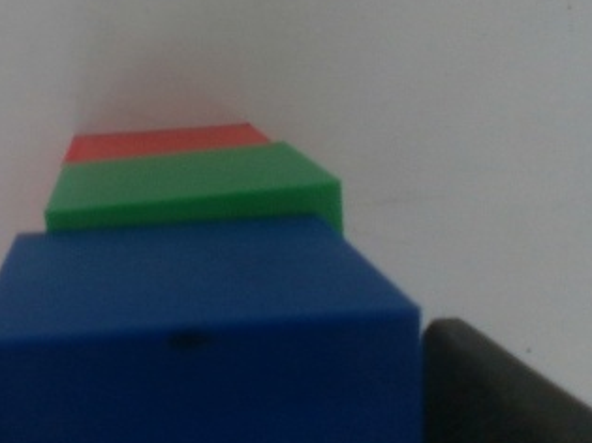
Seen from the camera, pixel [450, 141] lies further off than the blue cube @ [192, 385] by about 141 millimeters.
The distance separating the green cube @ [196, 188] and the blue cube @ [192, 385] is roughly 71 millimeters.
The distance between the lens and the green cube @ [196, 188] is 179 millimeters.
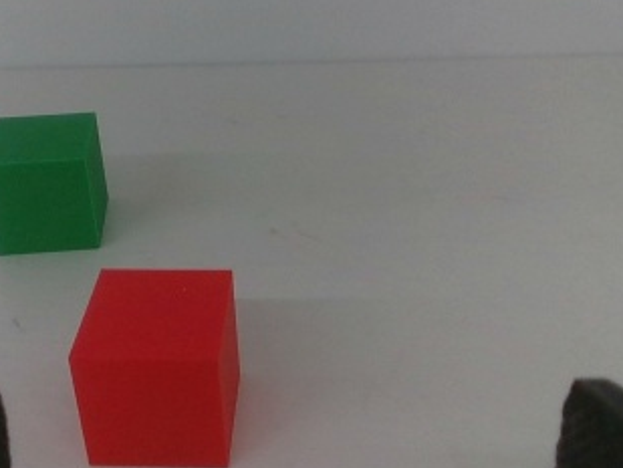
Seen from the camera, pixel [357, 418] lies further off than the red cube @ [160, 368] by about 52 millimeters.
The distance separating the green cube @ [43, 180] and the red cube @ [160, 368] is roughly 155 millimeters.
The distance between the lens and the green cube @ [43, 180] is 411 millimeters.
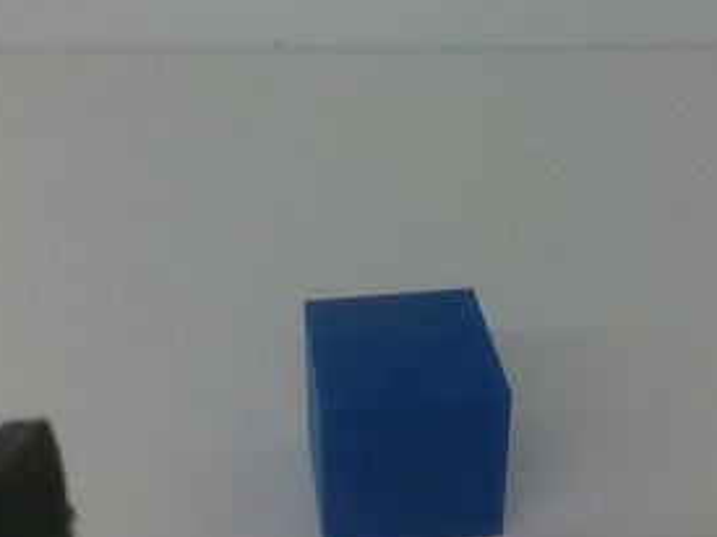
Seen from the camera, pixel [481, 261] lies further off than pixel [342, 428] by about 152 millimeters.
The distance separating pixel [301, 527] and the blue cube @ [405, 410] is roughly 60 millimeters.
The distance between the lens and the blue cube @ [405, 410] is 308 millimeters.
